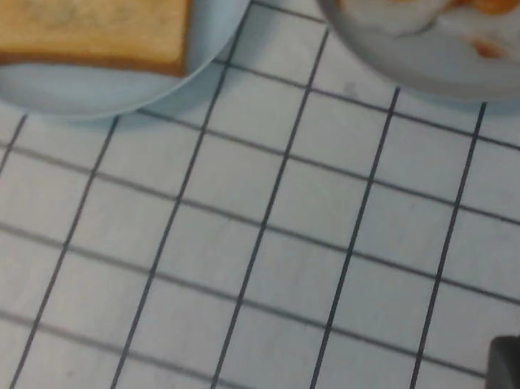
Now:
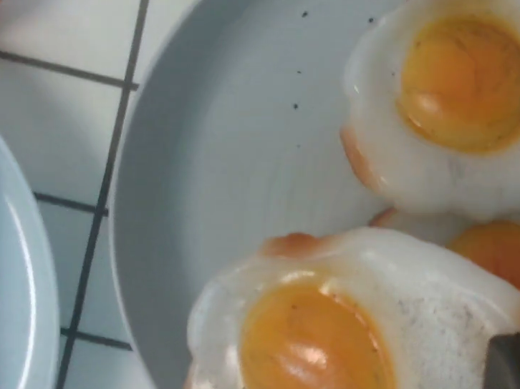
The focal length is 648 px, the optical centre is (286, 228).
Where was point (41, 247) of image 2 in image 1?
out of view
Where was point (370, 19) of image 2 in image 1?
out of view
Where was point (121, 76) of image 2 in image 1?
out of view
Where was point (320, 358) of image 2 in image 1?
out of view
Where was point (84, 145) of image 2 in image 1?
out of view
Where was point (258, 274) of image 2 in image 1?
out of view
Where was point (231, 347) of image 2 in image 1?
out of view
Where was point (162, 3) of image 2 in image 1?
out of view
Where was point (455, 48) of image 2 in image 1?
out of view
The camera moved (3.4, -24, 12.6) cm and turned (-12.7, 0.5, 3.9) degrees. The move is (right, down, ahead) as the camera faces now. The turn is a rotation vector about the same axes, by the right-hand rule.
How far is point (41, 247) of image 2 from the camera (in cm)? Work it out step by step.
Match in image 1: out of view, so can't triangulate
Depth ≈ 19.0 cm
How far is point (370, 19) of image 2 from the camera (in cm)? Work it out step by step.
Match in image 1: out of view, so can't triangulate
Depth ≈ 19.6 cm
